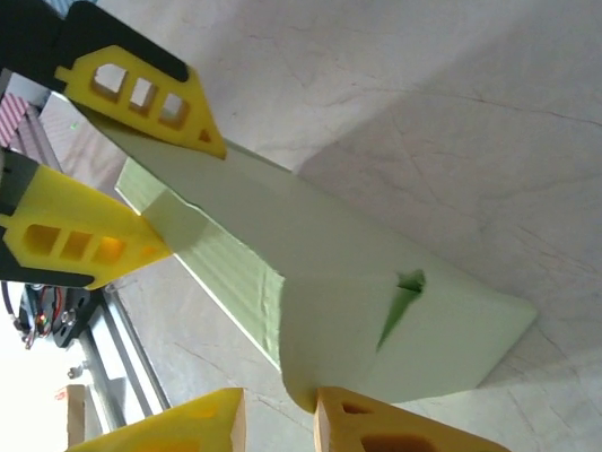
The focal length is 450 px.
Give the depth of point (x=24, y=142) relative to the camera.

approx. 23.6 inches

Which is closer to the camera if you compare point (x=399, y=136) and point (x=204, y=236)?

point (x=204, y=236)

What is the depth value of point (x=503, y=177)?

approx. 7.8 inches

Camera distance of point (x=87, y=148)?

approx. 18.3 inches

